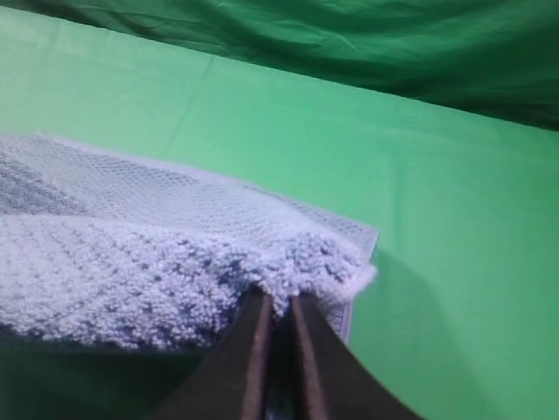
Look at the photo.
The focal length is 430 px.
From the viewpoint of this photo, pixel (452, 392) is 363 mm away.
Measured from the camera, pixel (76, 61) is 565 mm away.
Of pixel (452, 33) and pixel (273, 91), the one farther from the camera is pixel (273, 91).
The camera's distance to pixel (403, 32) comes out to 480 mm.
